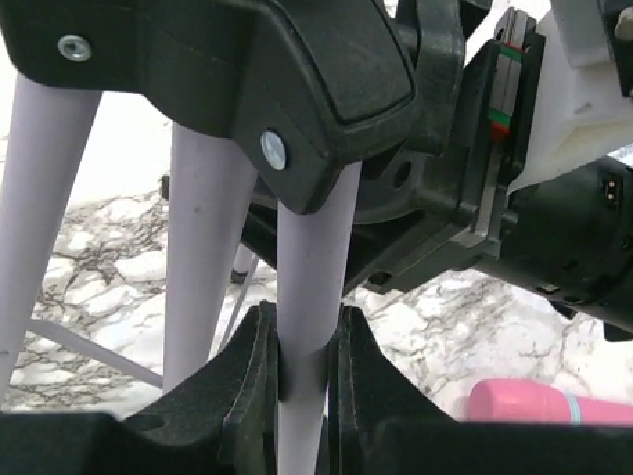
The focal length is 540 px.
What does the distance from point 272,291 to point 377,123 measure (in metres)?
0.319

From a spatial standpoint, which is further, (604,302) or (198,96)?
(604,302)

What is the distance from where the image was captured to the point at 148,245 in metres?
0.389

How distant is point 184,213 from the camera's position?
0.118 meters

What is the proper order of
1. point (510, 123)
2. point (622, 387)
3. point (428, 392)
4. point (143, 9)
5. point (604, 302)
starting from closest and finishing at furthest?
point (143, 9) → point (510, 123) → point (604, 302) → point (428, 392) → point (622, 387)

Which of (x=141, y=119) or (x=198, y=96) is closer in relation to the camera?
(x=198, y=96)

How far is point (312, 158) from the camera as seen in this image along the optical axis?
8.9 centimetres

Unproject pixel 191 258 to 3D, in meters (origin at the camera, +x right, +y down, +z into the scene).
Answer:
(-0.028, 0.005, 0.124)

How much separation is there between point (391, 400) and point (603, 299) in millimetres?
133

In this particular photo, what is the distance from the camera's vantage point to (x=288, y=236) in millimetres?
107

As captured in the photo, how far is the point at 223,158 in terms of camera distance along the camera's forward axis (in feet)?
0.357

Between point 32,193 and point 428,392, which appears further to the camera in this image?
point 428,392

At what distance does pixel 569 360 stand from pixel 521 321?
0.050 meters

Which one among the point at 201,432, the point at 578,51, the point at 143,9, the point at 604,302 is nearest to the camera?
the point at 201,432

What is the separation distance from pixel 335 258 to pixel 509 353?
0.356 metres

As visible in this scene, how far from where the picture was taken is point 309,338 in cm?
12.0

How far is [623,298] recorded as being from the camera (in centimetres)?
18.0

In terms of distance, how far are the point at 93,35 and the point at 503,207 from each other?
0.105 m

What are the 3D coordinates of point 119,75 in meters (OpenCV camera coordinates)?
(-0.035, -0.029, 0.097)

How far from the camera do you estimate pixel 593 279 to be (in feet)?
0.582

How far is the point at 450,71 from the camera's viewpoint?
0.422ft

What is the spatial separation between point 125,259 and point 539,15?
23.15 inches

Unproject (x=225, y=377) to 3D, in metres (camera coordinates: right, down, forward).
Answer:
(-0.016, 0.024, 0.093)
